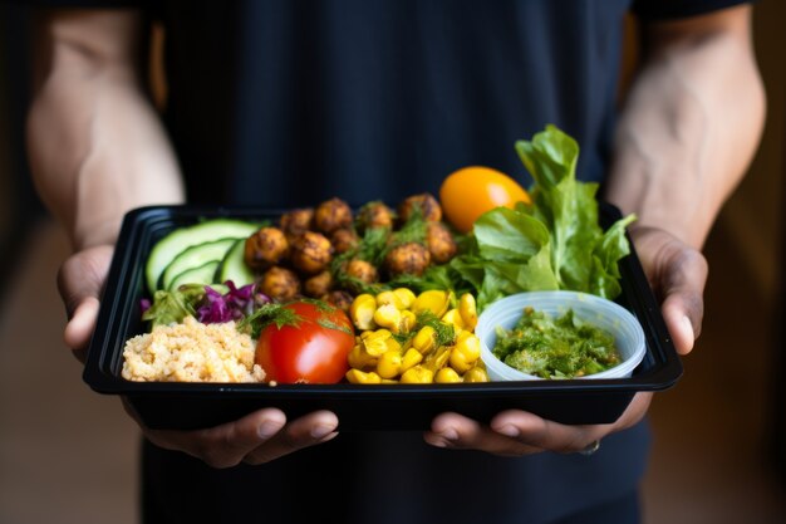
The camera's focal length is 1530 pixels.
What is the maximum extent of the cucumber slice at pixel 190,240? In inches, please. 2.2 in
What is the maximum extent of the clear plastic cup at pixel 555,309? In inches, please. 2.8 in
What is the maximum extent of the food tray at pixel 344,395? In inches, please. 9.0 in
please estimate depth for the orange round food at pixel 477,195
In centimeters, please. 70.6 cm
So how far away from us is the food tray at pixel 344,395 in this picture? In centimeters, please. 59.4 cm
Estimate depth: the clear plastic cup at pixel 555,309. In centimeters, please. 66.9 cm
